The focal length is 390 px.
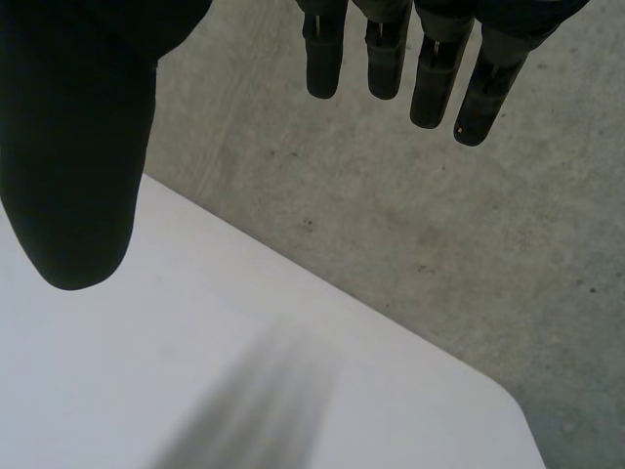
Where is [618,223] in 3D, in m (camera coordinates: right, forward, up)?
(0.443, 0.545, 0.012)

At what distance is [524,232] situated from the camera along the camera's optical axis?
58.0 cm

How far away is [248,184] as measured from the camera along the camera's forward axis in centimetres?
67.8

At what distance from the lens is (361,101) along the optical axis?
1.962 feet

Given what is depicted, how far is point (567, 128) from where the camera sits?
535 millimetres

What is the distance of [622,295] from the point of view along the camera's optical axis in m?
0.565

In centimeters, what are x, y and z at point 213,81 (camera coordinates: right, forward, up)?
(-16.2, 65.1, 25.4)

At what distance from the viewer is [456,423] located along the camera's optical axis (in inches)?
18.65

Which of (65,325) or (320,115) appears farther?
(320,115)

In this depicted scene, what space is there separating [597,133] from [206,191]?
613 mm

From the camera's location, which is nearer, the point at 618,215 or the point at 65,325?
the point at 65,325

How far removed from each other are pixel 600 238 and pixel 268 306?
0.489 meters

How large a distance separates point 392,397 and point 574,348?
349mm

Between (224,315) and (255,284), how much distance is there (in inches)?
4.05

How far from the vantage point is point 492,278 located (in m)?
0.608

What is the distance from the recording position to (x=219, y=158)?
681mm

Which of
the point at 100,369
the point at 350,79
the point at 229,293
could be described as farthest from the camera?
the point at 350,79

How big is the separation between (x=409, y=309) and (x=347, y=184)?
9.34 inches

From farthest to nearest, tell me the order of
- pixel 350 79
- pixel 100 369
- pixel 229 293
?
1. pixel 350 79
2. pixel 229 293
3. pixel 100 369

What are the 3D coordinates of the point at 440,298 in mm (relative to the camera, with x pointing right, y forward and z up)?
(218, 637, -111)

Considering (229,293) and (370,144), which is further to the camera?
(370,144)

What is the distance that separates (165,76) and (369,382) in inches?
23.46

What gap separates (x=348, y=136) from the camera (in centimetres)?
61.5
